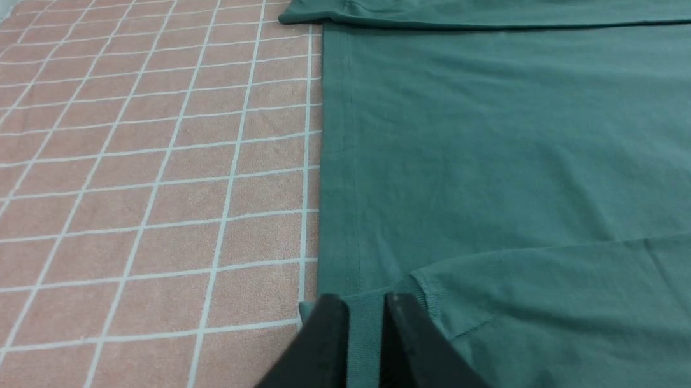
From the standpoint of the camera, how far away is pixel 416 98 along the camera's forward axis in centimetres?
41.7

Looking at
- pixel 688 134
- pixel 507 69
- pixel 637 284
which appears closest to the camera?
pixel 637 284

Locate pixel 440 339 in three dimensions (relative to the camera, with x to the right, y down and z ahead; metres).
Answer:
(0.016, 0.024, 0.094)

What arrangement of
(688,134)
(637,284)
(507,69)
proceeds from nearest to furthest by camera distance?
1. (637,284)
2. (688,134)
3. (507,69)

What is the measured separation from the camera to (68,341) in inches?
11.18

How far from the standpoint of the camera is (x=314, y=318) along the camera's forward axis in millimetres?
102

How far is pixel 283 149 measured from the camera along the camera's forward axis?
38.8 cm

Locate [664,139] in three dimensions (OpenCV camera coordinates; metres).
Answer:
(0.196, -0.033, 0.351)

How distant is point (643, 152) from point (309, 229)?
20.5 cm

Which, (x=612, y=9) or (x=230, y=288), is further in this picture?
(x=612, y=9)

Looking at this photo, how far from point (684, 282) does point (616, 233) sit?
0.04 metres

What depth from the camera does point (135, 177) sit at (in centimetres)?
38.0

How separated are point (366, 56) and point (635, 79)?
0.20 metres

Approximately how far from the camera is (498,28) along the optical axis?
48.3cm

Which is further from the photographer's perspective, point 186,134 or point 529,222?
point 186,134

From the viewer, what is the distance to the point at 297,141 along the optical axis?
0.39m

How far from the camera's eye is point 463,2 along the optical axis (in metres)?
0.52

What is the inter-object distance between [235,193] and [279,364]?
0.913ft

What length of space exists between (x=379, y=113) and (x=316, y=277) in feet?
0.51

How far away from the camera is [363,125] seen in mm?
398

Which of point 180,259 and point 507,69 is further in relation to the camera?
point 507,69

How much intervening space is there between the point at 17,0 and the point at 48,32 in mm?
158

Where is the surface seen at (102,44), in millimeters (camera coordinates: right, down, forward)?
(-229, -141, 547)
